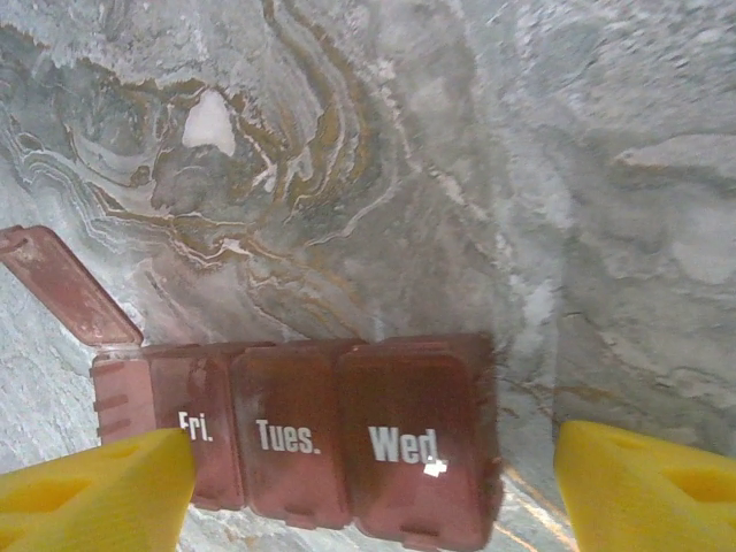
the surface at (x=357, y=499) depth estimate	9 centimetres
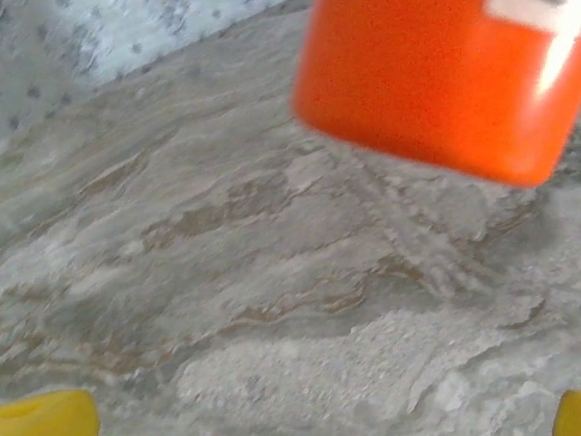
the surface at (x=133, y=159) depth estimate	40 centimetres
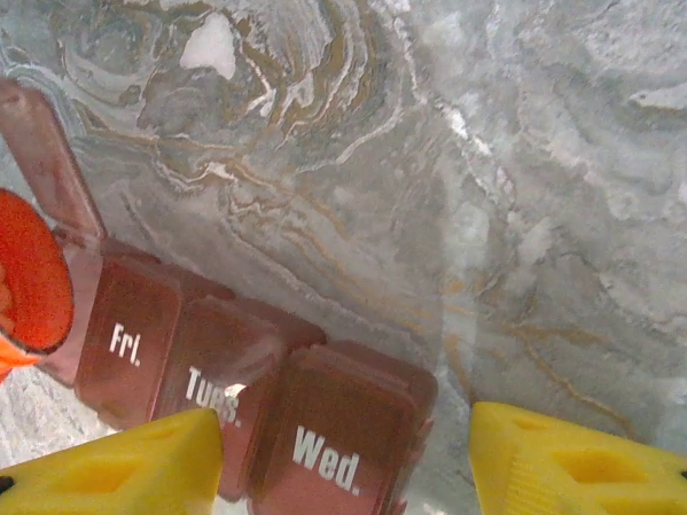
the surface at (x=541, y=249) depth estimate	9 centimetres
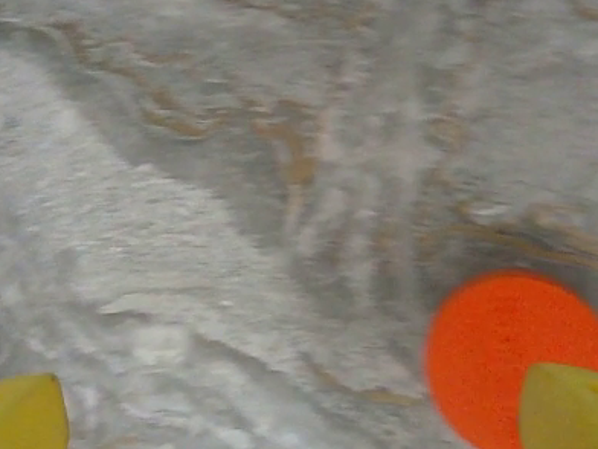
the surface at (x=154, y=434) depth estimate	22 centimetres
